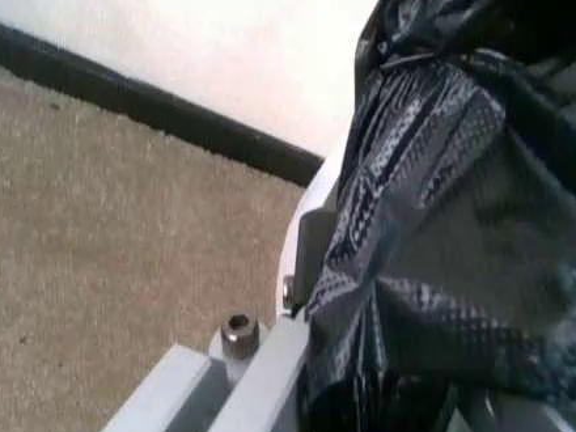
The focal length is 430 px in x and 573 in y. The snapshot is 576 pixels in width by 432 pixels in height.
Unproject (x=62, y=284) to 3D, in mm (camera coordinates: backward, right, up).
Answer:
(-439, -222, -51)

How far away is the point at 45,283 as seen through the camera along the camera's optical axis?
43.3 cm

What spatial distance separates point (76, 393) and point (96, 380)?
0.70 inches

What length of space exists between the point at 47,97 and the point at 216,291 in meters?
0.246

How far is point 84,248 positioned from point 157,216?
0.080 metres

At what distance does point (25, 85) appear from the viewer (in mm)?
479

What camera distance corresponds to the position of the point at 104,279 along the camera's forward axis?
0.458 m

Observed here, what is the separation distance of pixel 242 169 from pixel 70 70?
0.215 metres

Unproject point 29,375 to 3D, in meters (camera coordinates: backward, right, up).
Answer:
(-0.404, -0.232, -0.107)

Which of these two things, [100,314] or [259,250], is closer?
[100,314]

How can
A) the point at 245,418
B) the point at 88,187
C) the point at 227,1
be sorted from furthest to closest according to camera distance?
the point at 88,187
the point at 227,1
the point at 245,418

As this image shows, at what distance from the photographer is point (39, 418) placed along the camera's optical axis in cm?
39.7

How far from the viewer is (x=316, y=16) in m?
0.413

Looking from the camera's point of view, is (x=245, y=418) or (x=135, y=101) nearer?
(x=245, y=418)

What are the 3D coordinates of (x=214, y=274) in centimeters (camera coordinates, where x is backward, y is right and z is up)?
(-51.4, -8.6, -5.1)

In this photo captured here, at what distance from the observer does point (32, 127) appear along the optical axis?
1.547 ft

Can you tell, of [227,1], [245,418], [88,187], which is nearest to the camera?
[245,418]

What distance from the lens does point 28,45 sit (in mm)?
448

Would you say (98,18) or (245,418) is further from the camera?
(98,18)

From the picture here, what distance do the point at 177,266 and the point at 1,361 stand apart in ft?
0.559

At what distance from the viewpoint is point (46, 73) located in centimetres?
47.4

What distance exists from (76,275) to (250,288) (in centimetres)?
18.8

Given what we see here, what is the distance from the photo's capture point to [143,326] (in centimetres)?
46.0
